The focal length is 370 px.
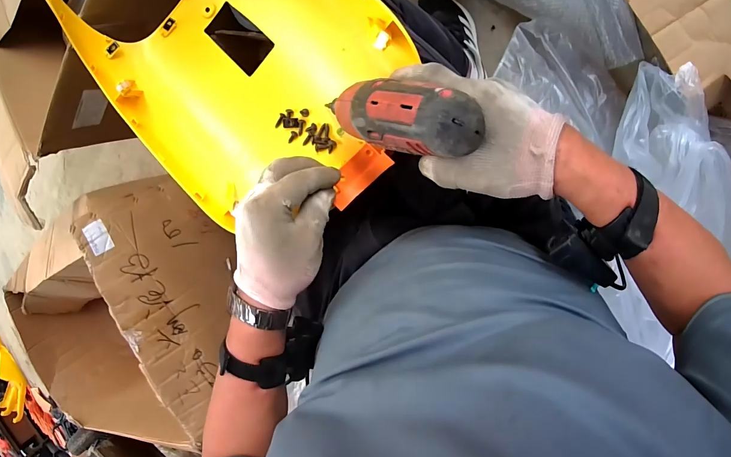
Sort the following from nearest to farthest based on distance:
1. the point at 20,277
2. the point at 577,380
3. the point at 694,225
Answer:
1. the point at 577,380
2. the point at 694,225
3. the point at 20,277

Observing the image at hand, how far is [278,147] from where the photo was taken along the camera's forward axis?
1.247 ft

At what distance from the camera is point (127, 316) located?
0.510 metres

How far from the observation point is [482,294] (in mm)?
258

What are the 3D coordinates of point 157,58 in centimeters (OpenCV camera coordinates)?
(-26.2, -21.7, 37.6)

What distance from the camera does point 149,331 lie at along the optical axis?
1.756ft

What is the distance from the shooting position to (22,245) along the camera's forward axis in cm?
150.7

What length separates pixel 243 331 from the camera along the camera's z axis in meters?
0.301

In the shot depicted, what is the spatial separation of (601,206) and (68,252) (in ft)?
3.207

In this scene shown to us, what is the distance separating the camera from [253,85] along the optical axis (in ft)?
1.241

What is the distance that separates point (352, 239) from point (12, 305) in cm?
120.2

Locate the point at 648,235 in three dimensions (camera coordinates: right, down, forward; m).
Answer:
(0.203, 0.005, 0.207)

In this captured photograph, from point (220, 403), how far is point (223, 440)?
4.1 centimetres

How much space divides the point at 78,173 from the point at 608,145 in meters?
1.695

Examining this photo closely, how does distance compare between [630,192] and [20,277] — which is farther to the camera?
[20,277]

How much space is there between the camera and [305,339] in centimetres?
35.2

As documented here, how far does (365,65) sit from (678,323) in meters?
0.362

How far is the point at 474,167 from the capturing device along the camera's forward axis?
0.249 metres

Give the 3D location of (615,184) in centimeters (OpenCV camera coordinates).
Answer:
(17.6, -3.1, 21.4)

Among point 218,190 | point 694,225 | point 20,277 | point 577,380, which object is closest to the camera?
point 577,380

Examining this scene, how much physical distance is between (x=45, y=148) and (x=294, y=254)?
575mm

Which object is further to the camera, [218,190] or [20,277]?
[20,277]

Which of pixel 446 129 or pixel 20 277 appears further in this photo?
pixel 20 277
